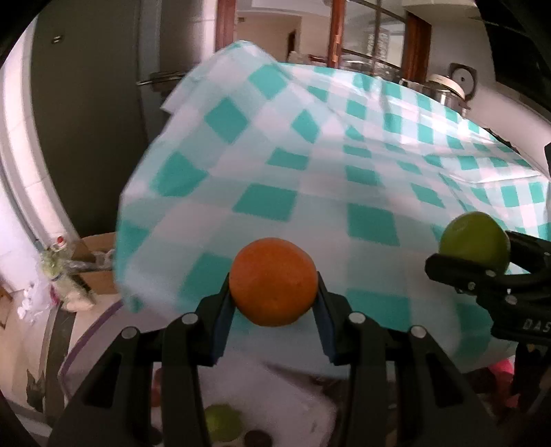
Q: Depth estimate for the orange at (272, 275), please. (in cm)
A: 9.4 cm
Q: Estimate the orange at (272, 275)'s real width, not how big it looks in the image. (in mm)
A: 43 mm
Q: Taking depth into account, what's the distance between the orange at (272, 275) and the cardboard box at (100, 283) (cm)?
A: 103.5 cm
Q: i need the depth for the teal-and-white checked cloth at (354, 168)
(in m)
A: 0.305 m
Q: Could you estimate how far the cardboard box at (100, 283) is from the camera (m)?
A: 0.707 m
